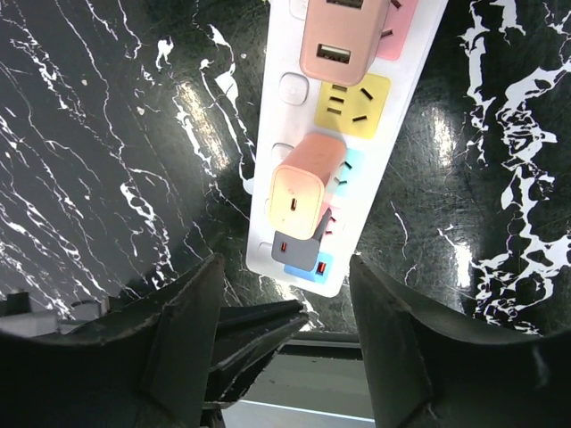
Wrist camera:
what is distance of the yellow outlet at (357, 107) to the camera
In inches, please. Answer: Approximately 7.2 inches
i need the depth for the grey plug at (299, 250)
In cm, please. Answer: Approximately 20.9 centimeters
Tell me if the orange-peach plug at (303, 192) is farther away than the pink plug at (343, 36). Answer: Yep
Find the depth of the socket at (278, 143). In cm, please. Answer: Approximately 20.9 centimeters
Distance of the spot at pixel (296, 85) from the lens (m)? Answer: Approximately 0.184 meters
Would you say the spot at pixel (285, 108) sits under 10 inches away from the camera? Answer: Yep
